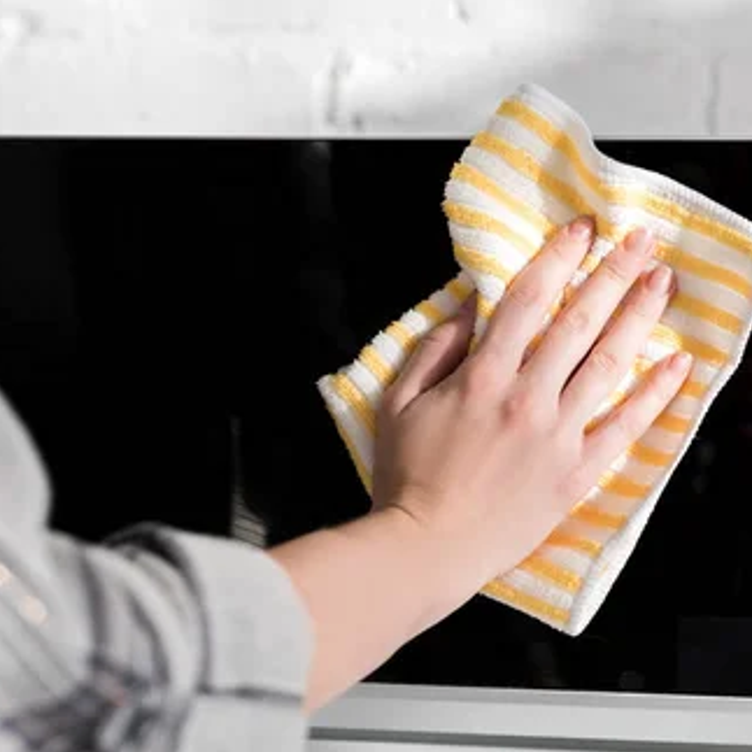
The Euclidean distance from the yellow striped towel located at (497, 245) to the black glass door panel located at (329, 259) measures 0.083 m.
